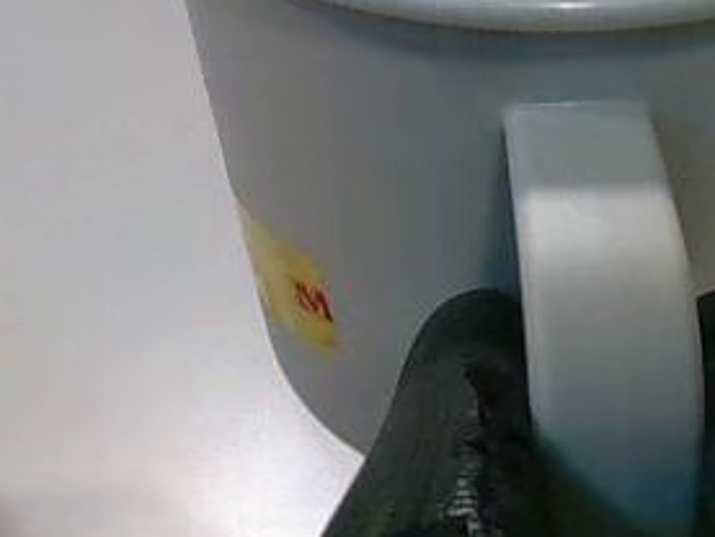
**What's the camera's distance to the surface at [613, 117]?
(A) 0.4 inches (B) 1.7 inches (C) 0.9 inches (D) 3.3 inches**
D

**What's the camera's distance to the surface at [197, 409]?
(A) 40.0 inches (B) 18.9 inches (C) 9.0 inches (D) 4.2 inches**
C

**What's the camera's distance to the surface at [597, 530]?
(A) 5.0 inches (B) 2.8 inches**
B

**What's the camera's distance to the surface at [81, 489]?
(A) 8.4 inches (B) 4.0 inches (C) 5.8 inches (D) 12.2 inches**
A

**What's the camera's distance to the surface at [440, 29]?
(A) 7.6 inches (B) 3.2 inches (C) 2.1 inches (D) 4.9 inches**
B

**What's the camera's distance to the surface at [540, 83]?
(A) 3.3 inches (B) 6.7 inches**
A

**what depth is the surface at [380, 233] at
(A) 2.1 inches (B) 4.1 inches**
B

